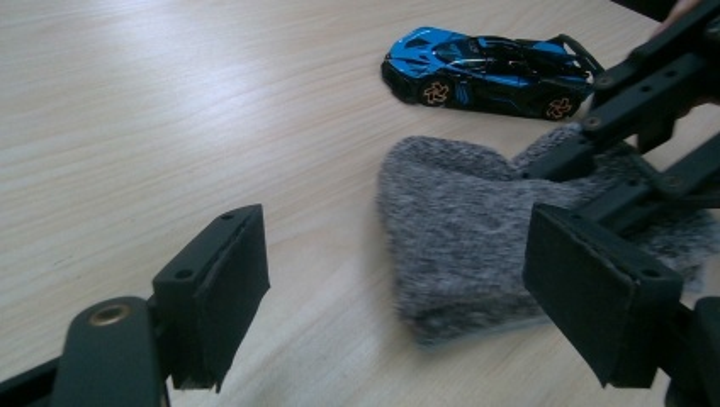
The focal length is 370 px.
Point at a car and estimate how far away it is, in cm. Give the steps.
Pixel: (525, 78)
Edge pixels: (490, 111), (494, 36)
Size in the image = sqrt((494 - 490)**2 + (111 - 36)**2) = 75 px
True size ~ 5.1 cm
Depth = focal length * true size / size in the image = 370 * 5.1 / 75 = 25.2 cm
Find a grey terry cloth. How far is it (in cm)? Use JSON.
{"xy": [455, 199], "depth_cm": 16.3}
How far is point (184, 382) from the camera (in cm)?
6.8
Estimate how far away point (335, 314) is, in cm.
14.7
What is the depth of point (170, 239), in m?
0.16
